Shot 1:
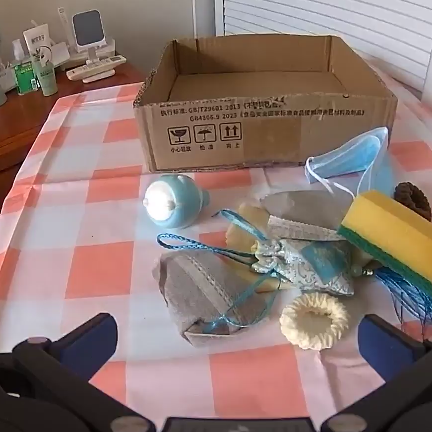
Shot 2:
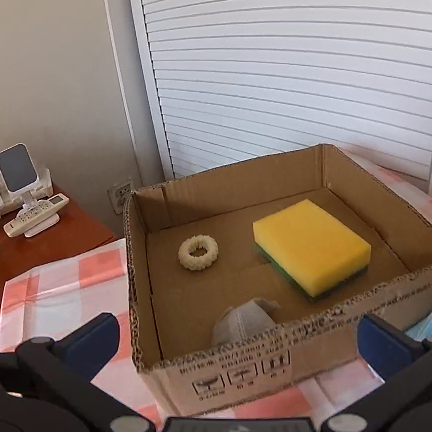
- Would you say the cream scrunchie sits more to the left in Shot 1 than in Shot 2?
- no
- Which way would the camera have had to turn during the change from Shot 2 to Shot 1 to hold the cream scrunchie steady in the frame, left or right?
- right
